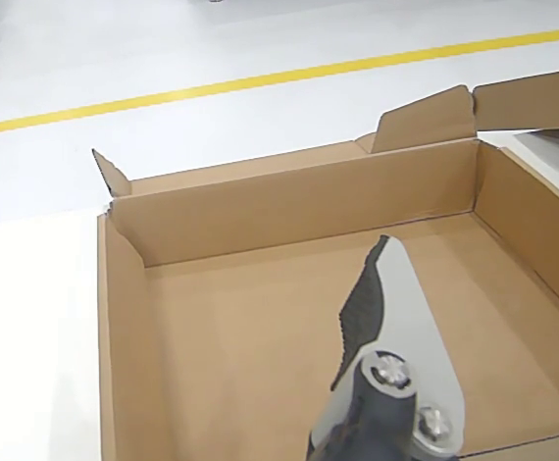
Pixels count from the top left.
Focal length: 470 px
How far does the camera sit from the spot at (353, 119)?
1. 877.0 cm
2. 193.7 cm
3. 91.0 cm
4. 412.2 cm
2
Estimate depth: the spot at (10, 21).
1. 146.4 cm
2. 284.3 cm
2
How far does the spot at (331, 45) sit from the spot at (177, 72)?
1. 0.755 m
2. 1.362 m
1
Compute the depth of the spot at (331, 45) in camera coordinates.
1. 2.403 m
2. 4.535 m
1
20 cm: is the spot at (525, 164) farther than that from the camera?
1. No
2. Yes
2
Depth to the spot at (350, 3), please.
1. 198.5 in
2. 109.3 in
2
